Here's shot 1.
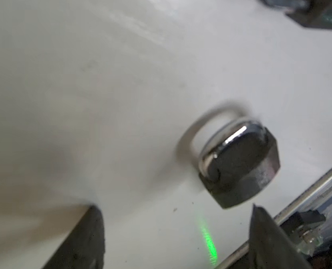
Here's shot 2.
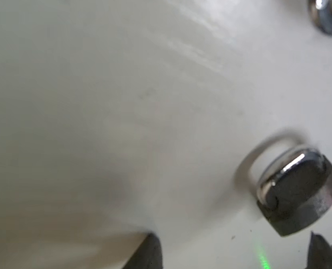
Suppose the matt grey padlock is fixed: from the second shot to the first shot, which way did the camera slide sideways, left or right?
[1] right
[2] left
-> 1
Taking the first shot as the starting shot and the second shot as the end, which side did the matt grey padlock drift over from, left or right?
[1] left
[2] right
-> 1
